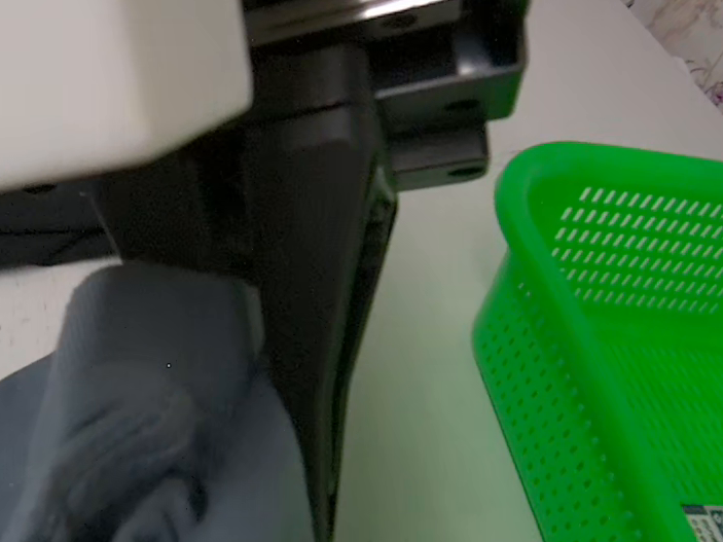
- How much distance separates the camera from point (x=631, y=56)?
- 0.766 meters
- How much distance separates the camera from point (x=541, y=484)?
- 0.370 meters
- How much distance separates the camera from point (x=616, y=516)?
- 0.317 meters
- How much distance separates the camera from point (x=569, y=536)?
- 0.348 meters
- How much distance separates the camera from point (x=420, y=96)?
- 0.127 meters
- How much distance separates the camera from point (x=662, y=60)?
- 0.776 meters
